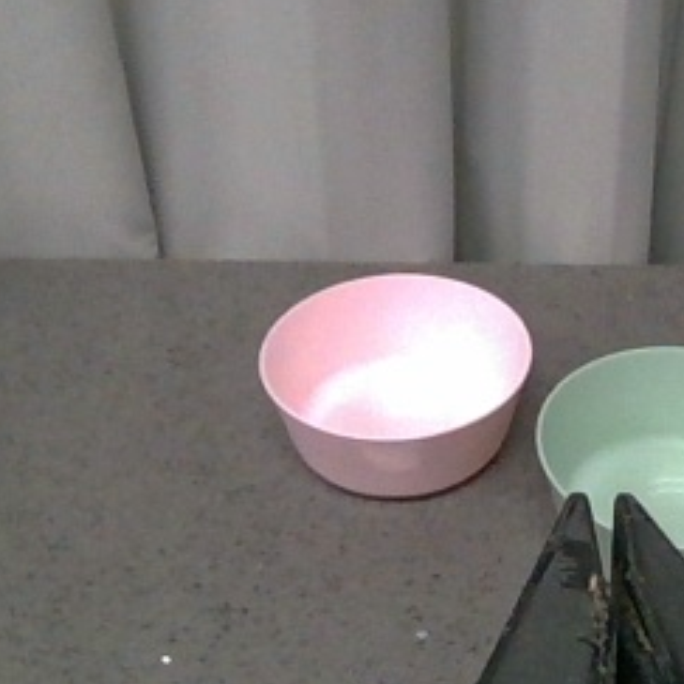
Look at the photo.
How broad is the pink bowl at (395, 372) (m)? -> 0.114m
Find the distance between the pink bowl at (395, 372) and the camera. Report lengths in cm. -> 55.0cm
